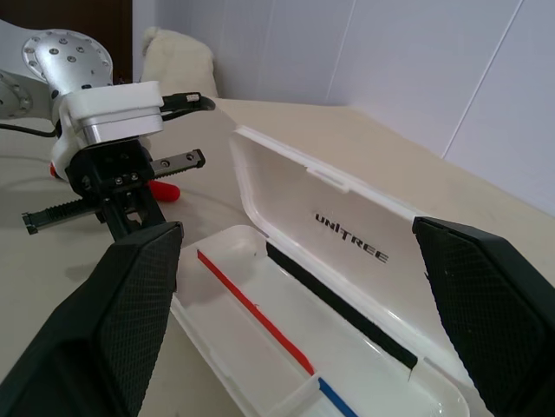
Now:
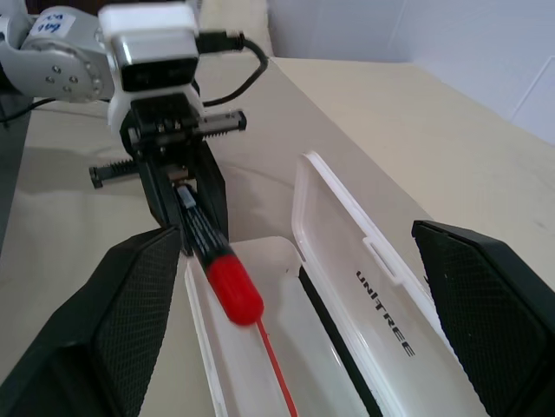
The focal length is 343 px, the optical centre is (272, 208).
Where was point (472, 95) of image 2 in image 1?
[407, 135]
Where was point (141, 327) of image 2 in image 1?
on the gripper
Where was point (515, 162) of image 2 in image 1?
[452, 196]
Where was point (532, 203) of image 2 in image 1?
hidden
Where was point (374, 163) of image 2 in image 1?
hidden
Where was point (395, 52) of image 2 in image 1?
[335, 96]
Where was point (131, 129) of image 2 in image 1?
moved
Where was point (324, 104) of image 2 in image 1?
hidden
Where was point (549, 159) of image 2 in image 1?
[481, 192]
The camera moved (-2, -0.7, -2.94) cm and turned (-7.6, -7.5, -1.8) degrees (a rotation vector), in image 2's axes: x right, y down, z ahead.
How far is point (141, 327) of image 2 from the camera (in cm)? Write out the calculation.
Match in image 1: it moves with the camera, so can't triangulate
Depth ≈ 7.1 cm
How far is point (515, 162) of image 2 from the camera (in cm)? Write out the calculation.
Match in image 1: (452, 196)
Lens distortion: small
Corrected for the turn = (452, 196) rotated by (7.6, 7.5, 1.8) degrees = (518, 154)
Parallax in y = 154 - 162 = -8 px, too small to triangulate
Depth ≈ 50.1 cm
